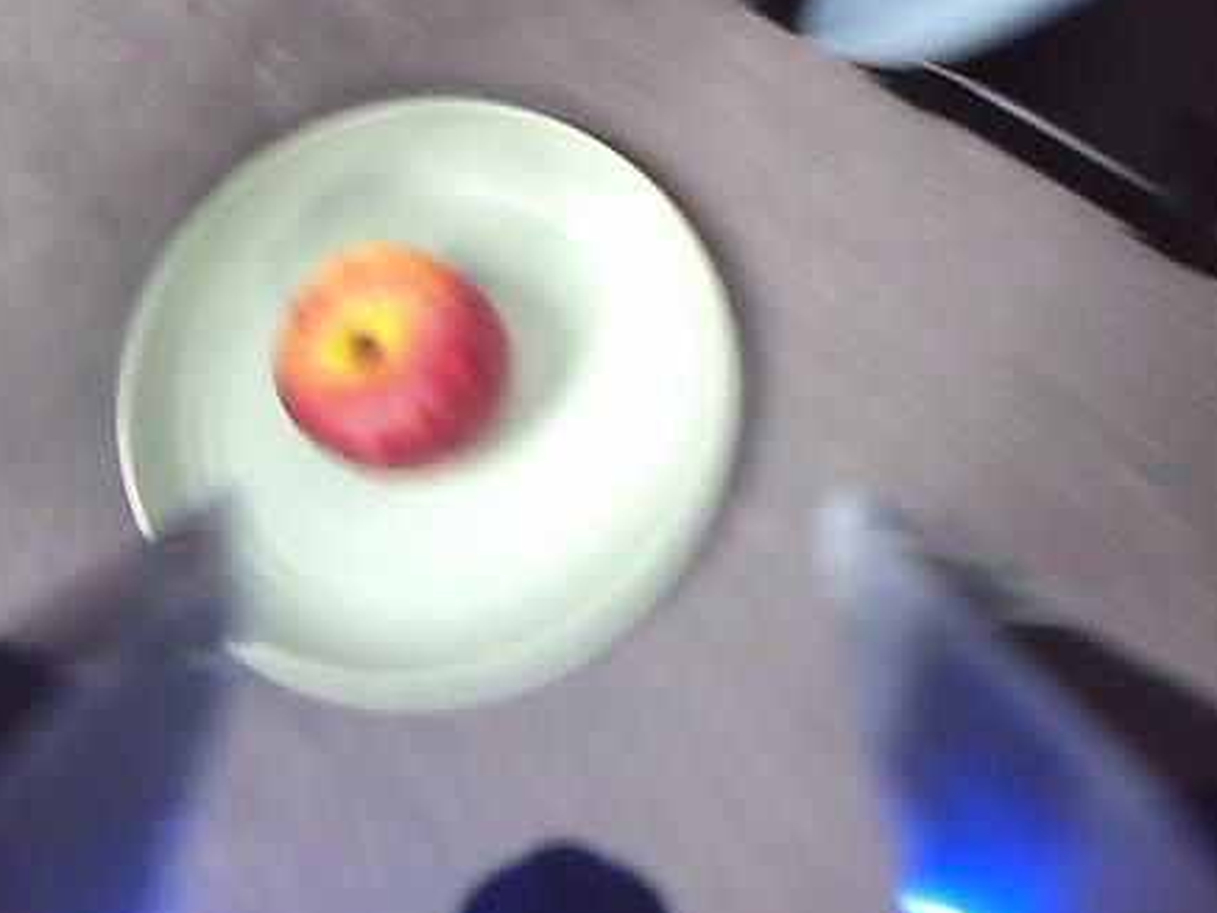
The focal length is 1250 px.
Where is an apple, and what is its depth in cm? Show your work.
Position in the image: (394, 347)
Edge pixels: (288, 308), (496, 412)
Span in pixels = sqrt((496 - 288)^2 + (412 - 308)^2) = 233 px
Physical span: about 7.0 cm
Distance = focal length * physical span / span in pixels = 1250 * 7.0 / 233 = 37.6 cm
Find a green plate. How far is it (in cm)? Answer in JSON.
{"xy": [375, 570], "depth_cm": 41.0}
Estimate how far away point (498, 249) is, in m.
0.445
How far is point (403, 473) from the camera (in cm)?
42.1
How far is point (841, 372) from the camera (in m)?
0.420
